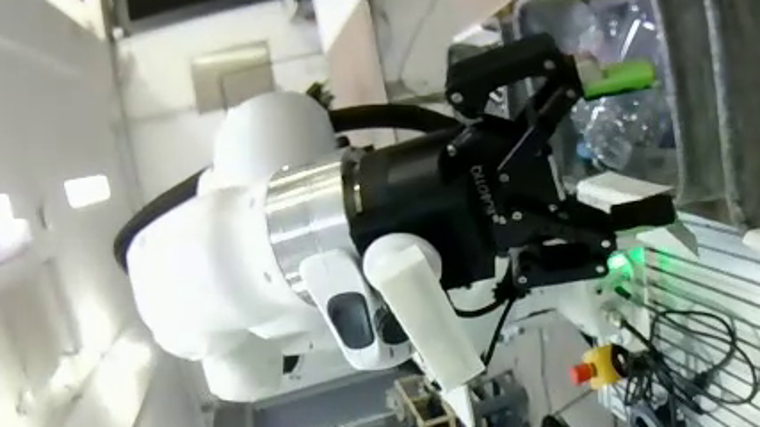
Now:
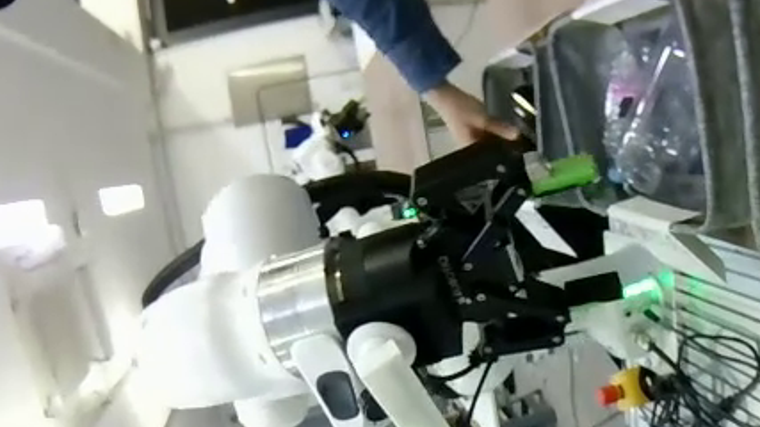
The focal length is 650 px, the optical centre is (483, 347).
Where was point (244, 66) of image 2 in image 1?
[207, 53]
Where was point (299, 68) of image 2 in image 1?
[262, 53]
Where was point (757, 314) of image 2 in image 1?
[730, 288]
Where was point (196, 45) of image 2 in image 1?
[158, 33]
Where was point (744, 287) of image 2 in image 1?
[717, 262]
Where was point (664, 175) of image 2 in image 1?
[635, 149]
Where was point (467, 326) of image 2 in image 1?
moved
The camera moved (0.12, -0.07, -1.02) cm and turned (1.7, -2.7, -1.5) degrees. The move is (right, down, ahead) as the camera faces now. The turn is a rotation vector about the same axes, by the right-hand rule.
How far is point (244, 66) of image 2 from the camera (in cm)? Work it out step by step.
Same point in image 1: (207, 53)
Lens distortion: too large to triangulate
Depth ≈ 509.0 cm
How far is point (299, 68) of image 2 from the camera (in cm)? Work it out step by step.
Same point in image 1: (262, 53)
Lens distortion: too large to triangulate
Depth ≈ 523.9 cm
